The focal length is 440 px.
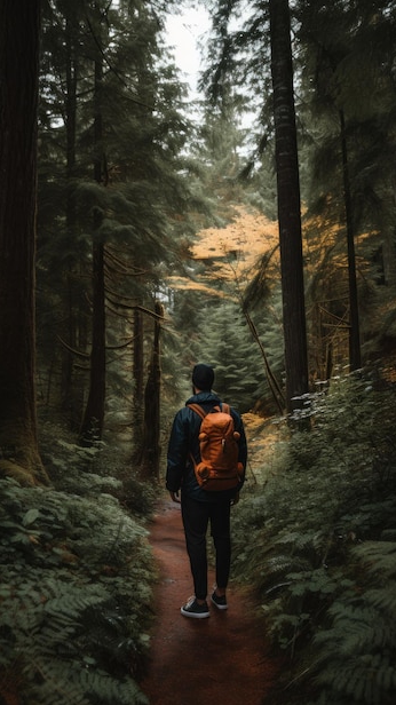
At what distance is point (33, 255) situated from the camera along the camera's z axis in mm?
5666

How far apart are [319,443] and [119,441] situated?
32.4 feet

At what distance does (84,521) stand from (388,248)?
554 inches

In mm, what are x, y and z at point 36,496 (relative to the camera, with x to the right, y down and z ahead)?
(-1564, 1388, 4217)

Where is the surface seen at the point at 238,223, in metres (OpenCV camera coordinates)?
(1.17, -3.72, 12.64)

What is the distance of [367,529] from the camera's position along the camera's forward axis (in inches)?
134

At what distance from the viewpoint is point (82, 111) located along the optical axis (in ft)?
38.9

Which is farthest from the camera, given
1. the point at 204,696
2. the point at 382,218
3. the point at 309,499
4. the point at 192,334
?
the point at 192,334

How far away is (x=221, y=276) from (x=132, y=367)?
5904 millimetres

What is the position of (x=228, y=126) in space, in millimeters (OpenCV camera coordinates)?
(859, -6413, 12415)

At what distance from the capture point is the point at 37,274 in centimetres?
1140

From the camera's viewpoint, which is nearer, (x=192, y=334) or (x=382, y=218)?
(x=382, y=218)

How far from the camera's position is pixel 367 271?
583 inches

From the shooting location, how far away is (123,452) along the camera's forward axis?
42.7 ft

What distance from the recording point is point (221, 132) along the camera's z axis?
11782 millimetres

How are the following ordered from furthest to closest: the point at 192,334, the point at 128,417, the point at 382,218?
the point at 192,334 → the point at 128,417 → the point at 382,218

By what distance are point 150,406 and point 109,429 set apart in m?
1.49

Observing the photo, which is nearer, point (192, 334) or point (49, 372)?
point (49, 372)

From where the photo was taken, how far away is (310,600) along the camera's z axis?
129 inches

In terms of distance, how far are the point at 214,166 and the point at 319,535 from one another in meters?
24.8

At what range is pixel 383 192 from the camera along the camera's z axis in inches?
435

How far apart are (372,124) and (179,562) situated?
32.2 ft

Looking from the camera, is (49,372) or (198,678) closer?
(198,678)
